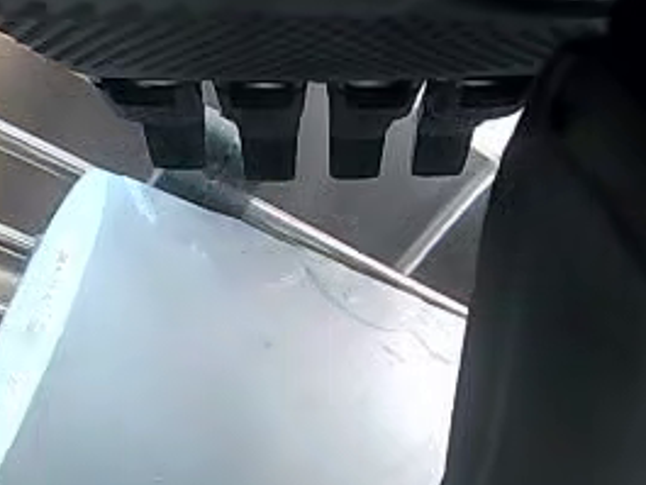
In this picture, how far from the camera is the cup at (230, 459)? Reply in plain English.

Measured from the camera, the cup at (230, 459) is 4.7 in away.

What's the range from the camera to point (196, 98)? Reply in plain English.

The camera is separated from point (196, 98) by 5.0 in.

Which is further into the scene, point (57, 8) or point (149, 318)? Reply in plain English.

Seen from the camera, of point (57, 8) and point (149, 318) the further one is point (149, 318).

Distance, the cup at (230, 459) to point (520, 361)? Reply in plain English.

Measured in 3D, the distance from the cup at (230, 459) to point (520, 361) is 2.8 in.

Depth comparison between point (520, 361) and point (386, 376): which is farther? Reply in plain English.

Out of point (520, 361) and point (386, 376), the one further from the camera is point (386, 376).

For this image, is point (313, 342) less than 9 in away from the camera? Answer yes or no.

Yes.

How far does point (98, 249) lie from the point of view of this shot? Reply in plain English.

In camera coordinates, point (98, 249) has a depth of 4.8 in.

